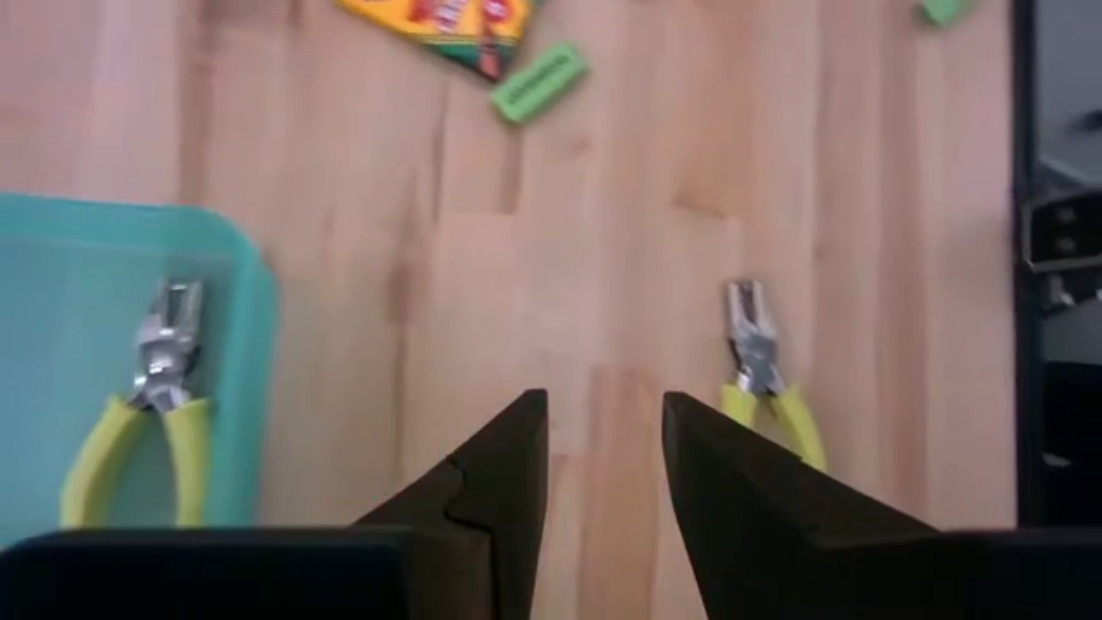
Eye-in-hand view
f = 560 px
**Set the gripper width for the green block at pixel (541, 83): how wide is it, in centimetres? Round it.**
about 2 centimetres

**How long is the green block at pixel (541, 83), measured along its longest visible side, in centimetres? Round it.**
about 6 centimetres

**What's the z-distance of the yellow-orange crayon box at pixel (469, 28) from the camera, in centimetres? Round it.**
about 30 centimetres

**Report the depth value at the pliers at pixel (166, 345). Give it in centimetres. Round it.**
about 26 centimetres

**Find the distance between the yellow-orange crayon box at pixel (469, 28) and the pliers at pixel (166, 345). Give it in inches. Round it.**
about 9 inches

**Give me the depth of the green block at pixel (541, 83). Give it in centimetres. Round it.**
about 30 centimetres

